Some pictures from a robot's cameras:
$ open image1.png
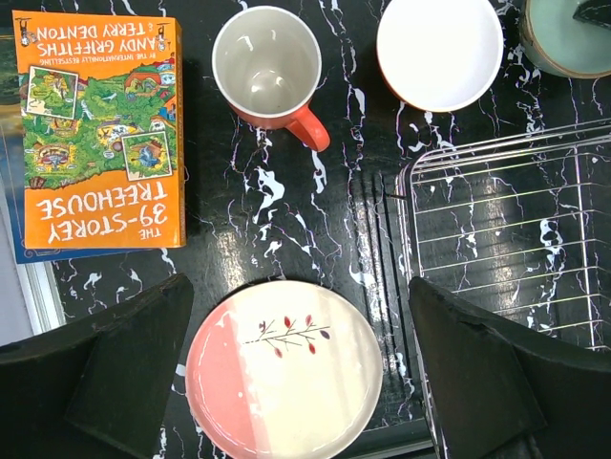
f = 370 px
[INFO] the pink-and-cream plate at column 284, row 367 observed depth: 39.9cm.
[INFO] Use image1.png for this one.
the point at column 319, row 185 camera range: 39.2cm.
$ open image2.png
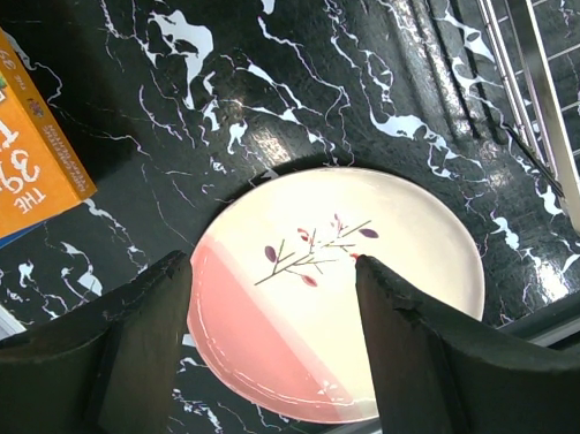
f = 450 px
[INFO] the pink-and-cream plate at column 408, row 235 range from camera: 30.1cm.
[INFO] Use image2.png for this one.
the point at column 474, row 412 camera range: 6.3cm.
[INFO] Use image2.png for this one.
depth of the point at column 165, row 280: 11.4cm.
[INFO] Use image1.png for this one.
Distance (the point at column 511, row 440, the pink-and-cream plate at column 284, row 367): 34.5cm.
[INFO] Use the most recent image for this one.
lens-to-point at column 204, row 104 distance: 27.5cm.
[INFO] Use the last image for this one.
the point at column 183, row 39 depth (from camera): 26.0cm.
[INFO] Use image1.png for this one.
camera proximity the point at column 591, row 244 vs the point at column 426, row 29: The point at column 426, row 29.
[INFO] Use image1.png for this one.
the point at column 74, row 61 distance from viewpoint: 31.1cm.
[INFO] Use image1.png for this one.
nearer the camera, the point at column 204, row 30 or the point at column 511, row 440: The point at column 511, row 440.
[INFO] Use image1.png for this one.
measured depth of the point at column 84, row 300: 38.5cm.
